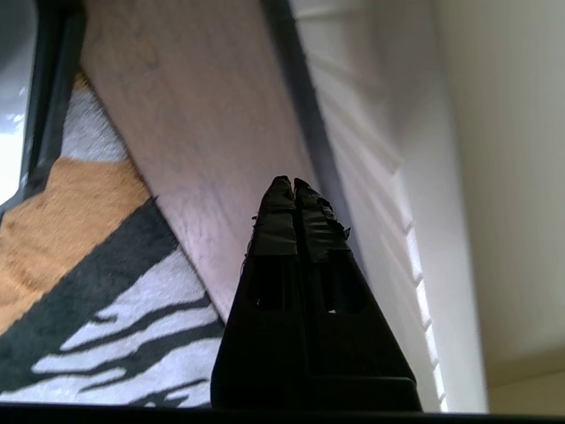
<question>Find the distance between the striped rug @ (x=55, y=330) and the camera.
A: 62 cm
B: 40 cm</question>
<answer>A</answer>
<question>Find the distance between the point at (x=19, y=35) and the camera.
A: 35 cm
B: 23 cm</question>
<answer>B</answer>
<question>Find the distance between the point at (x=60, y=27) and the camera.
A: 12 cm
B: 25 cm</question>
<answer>B</answer>
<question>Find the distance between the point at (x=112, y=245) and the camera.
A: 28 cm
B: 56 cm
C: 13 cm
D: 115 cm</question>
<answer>B</answer>
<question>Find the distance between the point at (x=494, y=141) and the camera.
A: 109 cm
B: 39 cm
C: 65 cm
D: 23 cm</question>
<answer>D</answer>
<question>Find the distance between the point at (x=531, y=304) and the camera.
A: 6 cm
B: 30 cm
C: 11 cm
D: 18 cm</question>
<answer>B</answer>
